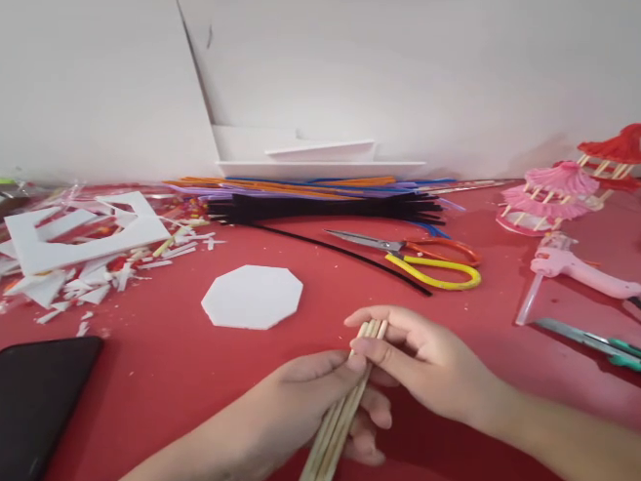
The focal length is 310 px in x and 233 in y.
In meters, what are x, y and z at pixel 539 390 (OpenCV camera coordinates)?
(0.189, 0.171, 0.257)

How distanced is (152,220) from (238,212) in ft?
0.353

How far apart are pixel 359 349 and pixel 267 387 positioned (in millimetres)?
72

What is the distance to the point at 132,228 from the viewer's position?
0.406m

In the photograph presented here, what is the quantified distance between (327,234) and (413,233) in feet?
0.395

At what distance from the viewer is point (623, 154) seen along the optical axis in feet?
1.363

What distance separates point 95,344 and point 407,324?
10.57 inches

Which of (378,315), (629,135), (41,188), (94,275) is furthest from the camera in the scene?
(41,188)

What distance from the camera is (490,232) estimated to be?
0.434 m

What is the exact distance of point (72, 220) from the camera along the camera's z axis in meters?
0.415

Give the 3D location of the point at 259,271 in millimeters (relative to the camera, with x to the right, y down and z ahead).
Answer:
(-68, 48, 364)

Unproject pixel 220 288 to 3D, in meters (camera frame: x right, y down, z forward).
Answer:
(-0.106, 0.068, 0.342)

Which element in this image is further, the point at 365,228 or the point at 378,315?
the point at 365,228

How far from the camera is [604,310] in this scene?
0.323 metres

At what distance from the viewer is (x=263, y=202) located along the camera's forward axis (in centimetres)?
44.5

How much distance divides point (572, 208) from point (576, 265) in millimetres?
103

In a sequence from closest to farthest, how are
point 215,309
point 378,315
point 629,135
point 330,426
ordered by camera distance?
point 330,426
point 378,315
point 215,309
point 629,135

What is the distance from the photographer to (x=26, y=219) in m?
0.398

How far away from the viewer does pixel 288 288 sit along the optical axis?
34.6 centimetres

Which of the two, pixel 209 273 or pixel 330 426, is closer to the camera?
pixel 330 426

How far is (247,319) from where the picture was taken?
310 millimetres

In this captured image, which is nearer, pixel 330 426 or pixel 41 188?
pixel 330 426

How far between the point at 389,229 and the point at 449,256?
0.096m
